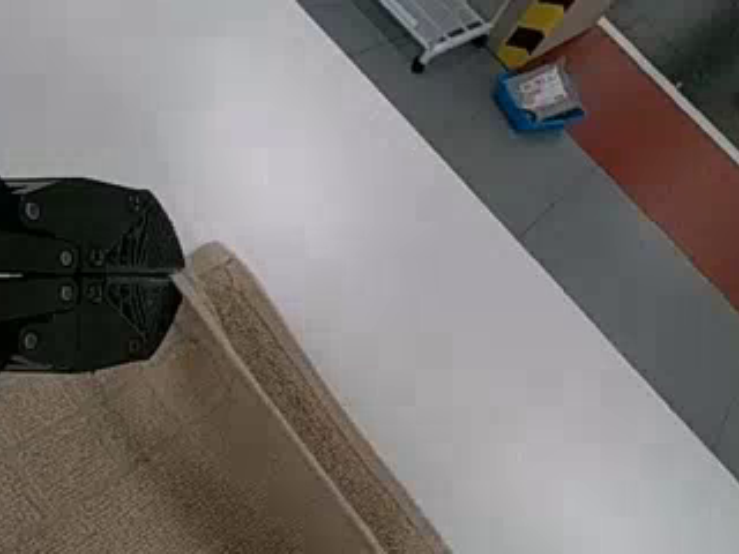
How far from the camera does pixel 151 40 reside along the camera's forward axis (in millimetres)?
309

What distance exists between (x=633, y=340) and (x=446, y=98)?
987 millimetres

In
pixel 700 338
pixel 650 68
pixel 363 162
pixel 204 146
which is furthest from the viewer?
pixel 650 68

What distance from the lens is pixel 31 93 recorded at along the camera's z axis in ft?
0.86

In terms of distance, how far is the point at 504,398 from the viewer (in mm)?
296

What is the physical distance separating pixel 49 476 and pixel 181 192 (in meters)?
0.15

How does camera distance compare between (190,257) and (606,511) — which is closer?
(190,257)

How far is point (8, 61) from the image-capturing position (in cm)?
26.5

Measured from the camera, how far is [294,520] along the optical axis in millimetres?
215

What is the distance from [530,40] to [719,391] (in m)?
1.36

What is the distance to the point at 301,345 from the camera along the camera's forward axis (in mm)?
261

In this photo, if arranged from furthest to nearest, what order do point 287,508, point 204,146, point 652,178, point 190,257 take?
1. point 652,178
2. point 204,146
3. point 190,257
4. point 287,508

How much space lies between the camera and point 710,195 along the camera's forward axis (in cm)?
212.2

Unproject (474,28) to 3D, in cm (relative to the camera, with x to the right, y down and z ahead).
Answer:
(37.9, -90.0, 181.4)

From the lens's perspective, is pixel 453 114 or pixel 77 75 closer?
pixel 77 75

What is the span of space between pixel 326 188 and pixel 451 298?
104 mm

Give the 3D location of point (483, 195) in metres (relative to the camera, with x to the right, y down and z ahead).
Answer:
(0.355, -0.256, 1.573)

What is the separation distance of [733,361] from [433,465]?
1.87 m

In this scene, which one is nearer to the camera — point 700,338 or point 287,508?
point 287,508

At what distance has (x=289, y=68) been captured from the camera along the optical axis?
0.34 m

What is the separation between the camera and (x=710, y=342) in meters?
1.70

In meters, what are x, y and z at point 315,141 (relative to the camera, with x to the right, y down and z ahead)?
(-0.036, -0.088, 0.324)

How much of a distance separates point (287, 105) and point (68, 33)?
13.5 centimetres
